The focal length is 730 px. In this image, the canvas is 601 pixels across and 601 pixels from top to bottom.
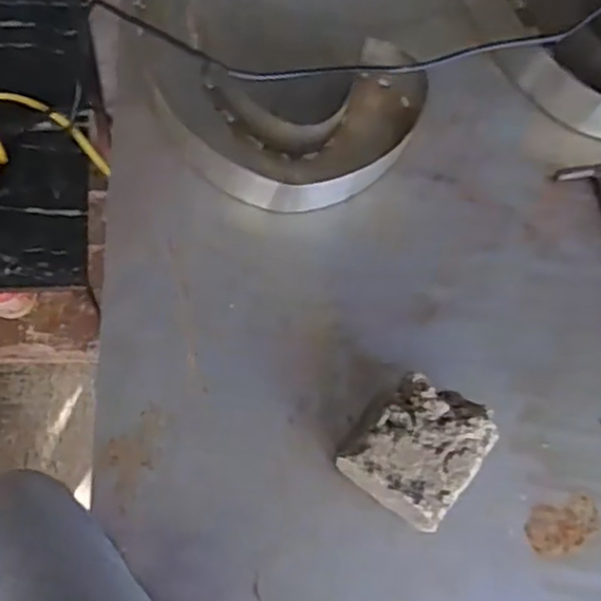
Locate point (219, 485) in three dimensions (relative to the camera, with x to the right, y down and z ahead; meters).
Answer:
(-0.066, 0.148, 0.577)

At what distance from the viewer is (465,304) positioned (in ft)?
2.19

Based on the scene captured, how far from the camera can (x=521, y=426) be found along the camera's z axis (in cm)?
64.5

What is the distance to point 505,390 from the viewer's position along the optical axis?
0.65 meters

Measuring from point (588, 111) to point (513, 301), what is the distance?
0.711ft

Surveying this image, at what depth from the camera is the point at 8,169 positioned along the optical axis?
2.676 ft

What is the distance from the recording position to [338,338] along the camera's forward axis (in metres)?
0.64

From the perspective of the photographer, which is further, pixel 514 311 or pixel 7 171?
pixel 7 171

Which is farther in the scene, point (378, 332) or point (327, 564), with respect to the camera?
point (378, 332)

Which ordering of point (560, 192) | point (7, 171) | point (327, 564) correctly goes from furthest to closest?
1. point (7, 171)
2. point (560, 192)
3. point (327, 564)

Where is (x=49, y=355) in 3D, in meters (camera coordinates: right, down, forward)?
(-0.443, 0.097, 1.235)

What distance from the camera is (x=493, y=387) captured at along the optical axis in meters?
0.65

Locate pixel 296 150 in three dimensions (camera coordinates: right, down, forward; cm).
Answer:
(-0.7, -13.5, 67.5)

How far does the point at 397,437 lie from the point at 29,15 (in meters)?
0.70

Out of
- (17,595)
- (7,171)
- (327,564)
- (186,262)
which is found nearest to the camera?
(17,595)

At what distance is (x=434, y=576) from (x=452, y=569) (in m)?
0.01

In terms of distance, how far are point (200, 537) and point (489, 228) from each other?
374 mm

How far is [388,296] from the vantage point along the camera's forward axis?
2.149 ft

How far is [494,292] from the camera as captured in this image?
67.7cm

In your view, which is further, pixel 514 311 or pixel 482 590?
pixel 514 311

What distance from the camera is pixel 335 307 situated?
64.5cm

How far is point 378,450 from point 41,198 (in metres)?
0.50

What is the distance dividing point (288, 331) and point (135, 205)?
0.573 ft
